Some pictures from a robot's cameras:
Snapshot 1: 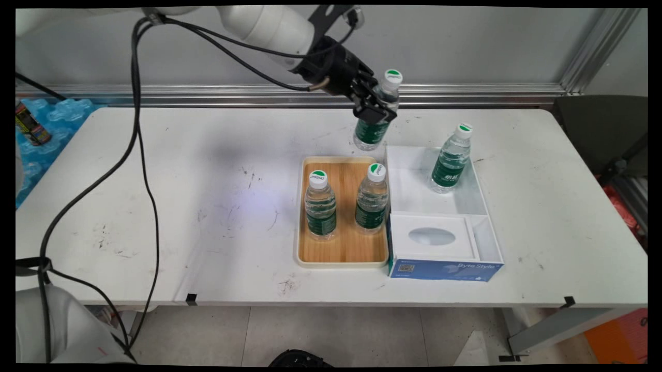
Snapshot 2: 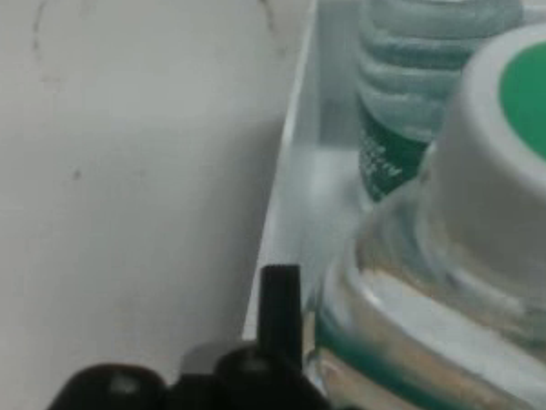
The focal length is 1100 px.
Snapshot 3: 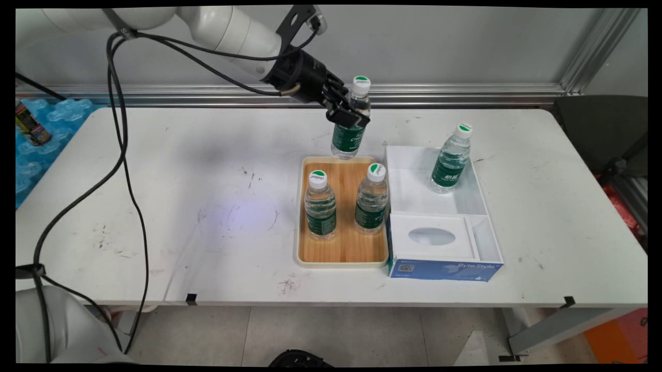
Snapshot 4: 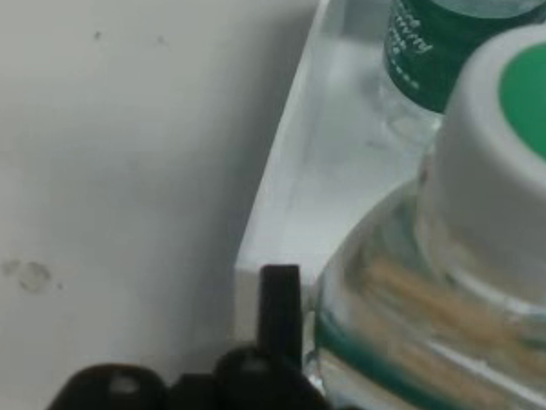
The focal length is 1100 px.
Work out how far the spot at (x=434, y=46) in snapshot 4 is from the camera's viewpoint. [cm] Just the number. 40.4
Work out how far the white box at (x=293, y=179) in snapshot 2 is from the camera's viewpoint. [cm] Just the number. 42.3
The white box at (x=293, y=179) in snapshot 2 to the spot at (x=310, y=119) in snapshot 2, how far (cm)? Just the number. 4.2
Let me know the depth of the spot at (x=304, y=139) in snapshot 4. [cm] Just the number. 43.6
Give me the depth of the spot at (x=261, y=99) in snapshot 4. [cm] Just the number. 48.1
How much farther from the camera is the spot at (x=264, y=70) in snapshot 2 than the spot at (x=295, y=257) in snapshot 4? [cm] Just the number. 8.4
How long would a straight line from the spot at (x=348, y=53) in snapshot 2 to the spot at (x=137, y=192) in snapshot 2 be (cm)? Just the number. 11.3
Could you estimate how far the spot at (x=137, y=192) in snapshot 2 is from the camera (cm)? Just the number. 49.3
